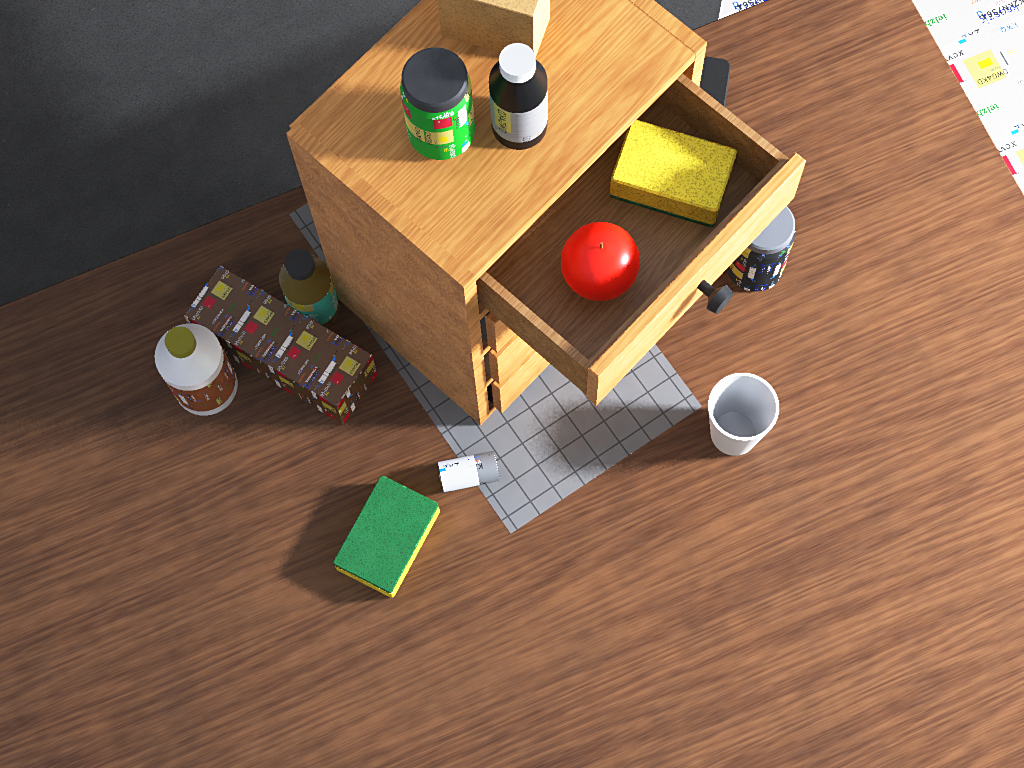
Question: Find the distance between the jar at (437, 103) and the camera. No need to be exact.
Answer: 1.5m.

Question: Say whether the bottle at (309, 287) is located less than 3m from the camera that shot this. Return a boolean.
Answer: True

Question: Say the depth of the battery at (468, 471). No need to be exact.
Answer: 1.9m.

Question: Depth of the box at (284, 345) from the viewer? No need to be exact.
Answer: 1.9m.

